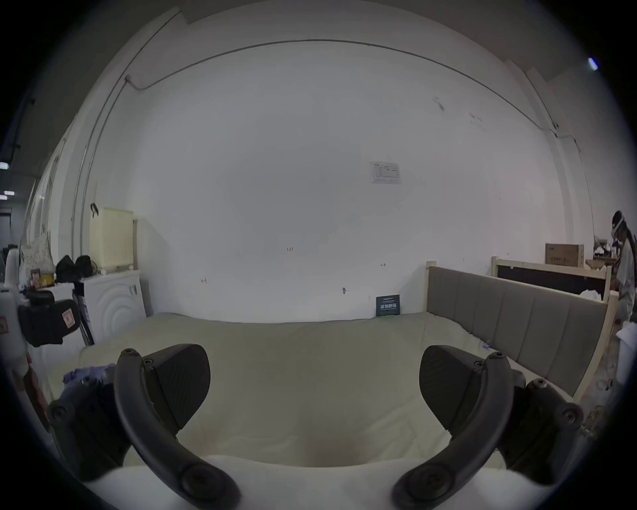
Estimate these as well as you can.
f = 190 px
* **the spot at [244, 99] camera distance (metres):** 1.13
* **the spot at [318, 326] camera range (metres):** 1.06
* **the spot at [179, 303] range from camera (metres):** 1.17
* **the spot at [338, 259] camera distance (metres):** 1.20
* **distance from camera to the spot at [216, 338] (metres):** 0.86
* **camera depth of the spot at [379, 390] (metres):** 0.49
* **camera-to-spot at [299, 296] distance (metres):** 1.20
